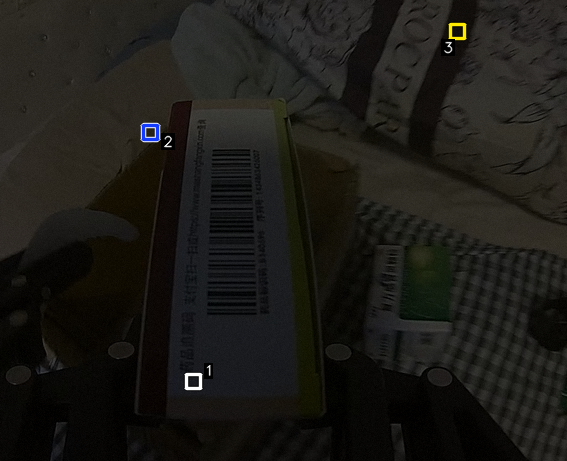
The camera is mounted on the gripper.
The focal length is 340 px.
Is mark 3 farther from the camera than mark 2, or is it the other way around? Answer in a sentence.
Of the two, mark 3 and mark 2, the farther is mark 2.

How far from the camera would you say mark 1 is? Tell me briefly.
The camera's distance to mark 1 comes out to 0.074 meters.

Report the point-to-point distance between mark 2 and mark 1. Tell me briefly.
Mark 2 and mark 1 sit about 0.482 meters from each other.

